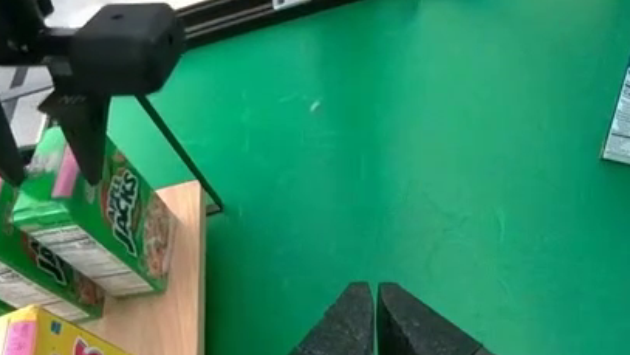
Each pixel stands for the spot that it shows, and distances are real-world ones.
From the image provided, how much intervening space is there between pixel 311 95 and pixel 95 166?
0.284m

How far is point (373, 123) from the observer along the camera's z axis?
0.498m

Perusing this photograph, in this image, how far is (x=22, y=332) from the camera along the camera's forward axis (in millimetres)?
247

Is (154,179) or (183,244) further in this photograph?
(154,179)

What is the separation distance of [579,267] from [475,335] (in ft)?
0.307

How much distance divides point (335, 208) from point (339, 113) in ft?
0.377

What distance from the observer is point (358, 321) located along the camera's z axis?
3.22 inches

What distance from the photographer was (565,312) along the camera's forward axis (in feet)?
1.129

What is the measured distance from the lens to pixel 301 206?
0.459m

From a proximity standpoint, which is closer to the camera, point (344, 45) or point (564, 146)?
point (564, 146)

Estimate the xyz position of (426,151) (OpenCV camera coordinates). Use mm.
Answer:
(102, -24, 461)

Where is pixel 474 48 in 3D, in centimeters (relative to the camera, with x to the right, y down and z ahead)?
(16.5, -13.2, 52.4)

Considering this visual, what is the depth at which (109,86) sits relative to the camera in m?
0.246

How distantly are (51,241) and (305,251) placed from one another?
0.639 ft

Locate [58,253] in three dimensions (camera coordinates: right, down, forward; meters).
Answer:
(-0.170, 0.050, 0.331)

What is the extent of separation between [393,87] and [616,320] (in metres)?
0.296

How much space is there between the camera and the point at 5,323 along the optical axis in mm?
250

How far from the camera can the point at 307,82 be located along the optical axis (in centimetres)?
55.8

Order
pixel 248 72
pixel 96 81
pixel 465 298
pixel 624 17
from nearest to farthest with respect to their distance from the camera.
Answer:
pixel 96 81, pixel 465 298, pixel 624 17, pixel 248 72

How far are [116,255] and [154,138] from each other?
0.835 feet

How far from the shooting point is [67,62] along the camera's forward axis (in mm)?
251

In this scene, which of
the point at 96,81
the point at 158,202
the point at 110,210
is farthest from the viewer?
the point at 158,202

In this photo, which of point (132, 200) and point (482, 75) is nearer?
point (132, 200)
